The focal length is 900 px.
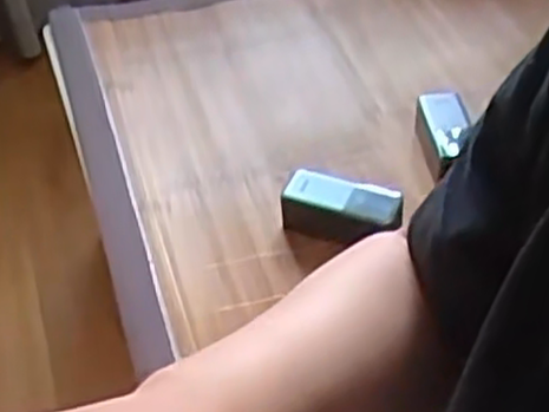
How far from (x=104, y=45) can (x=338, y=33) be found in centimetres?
33.8

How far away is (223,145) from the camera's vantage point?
3.665 ft

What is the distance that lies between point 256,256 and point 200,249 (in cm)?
6.2

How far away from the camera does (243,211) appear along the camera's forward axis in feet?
3.383

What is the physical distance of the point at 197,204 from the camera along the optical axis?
3.404 ft

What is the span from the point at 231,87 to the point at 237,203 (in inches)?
9.15

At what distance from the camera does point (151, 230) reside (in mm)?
999

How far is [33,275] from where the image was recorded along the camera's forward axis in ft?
5.238

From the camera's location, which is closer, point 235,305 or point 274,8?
point 235,305

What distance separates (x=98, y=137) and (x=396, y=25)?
19.23 inches

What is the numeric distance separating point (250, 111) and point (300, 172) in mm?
203

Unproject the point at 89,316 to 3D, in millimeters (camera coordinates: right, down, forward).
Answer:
(-316, 190, 1565)

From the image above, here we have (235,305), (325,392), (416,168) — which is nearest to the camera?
(325,392)

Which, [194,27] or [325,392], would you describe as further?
[194,27]

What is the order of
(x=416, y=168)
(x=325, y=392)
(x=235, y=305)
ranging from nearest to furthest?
(x=325, y=392)
(x=235, y=305)
(x=416, y=168)

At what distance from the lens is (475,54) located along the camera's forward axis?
1.333 m

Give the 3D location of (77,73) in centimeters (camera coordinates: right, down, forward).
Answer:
(-24.7, -16.6, 115.0)

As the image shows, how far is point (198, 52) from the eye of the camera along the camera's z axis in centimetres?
124.8

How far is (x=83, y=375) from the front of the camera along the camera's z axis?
1.535 meters

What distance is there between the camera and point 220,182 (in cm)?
106.5

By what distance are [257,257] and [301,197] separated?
0.082 metres

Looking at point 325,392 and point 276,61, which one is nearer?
point 325,392

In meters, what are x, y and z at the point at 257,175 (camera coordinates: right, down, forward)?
(-0.020, -0.037, 1.079)
